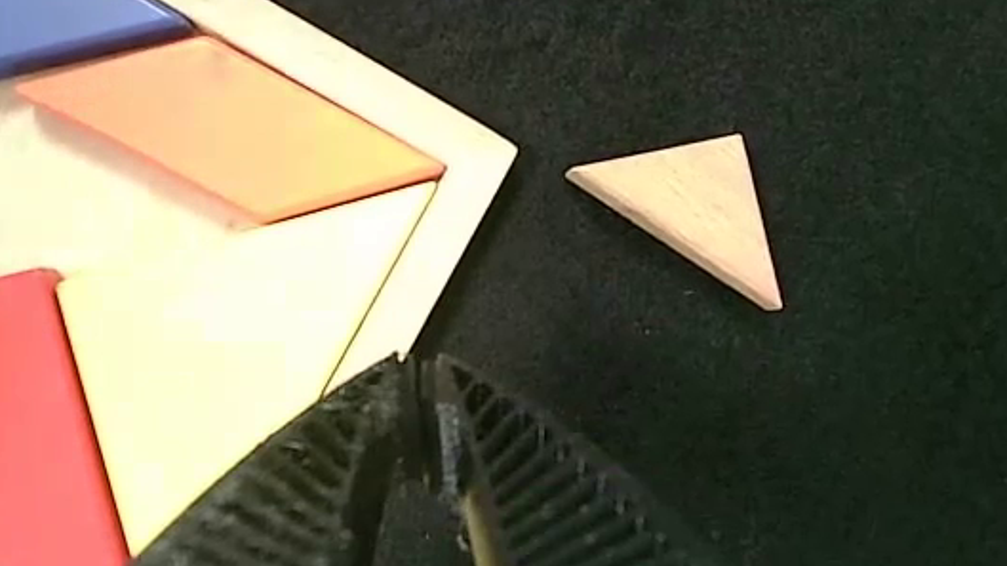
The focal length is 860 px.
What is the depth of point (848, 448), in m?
0.176
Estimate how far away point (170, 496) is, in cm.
15.7
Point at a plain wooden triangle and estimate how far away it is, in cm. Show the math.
Pixel: (690, 204)
Opposite edges: (669, 246), (741, 138)
Apparent span = √((741 - 669)² + (246 - 138)²) = 130 px
Physical span ≈ 2.5 cm
Distance = focal length × physical span / apparent span = 860 × 2.5 / 130 = 16.5 cm
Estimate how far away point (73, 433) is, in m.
0.155
